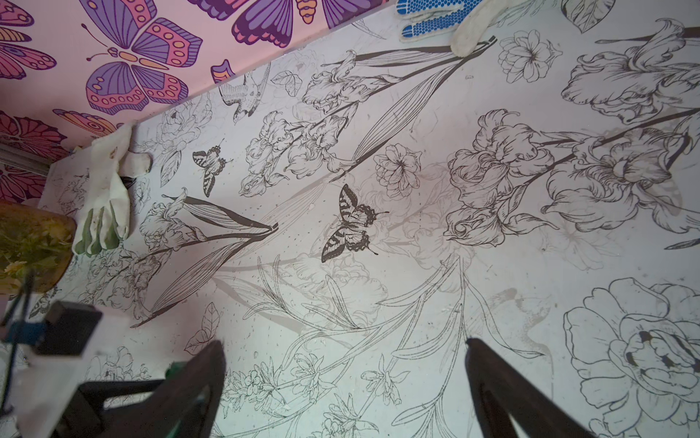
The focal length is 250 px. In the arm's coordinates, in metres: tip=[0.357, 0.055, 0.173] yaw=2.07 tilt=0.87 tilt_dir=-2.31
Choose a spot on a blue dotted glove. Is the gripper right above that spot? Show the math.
Blue dotted glove: pixel (436, 17)
Spot straight below the gripper: (405, 328)
Error right in the image ≈ 0.066 m
Error up in the image ≈ 0.346 m
Image right, in the arm's axes = (cos(yaw), sin(yaw)) = (cos(2.07), sin(2.07)) = (-0.479, 0.878)
Image up, in the arm's axes = (-sin(yaw), cos(yaw)) = (-0.878, -0.479)
Move = error right * image right + error up * image up = 0.066 * (-0.479, 0.878) + 0.346 * (-0.878, -0.479) = (-0.335, -0.108) m
Target = tip + move = (0.357, 0.055) + (-0.335, -0.108) = (0.022, -0.053) m
Length of the move = sqrt((-0.335)^2 + (-0.108)^2) = 0.352 m
Lined up (within 0.02 m)? 0.352 >= 0.02, so no
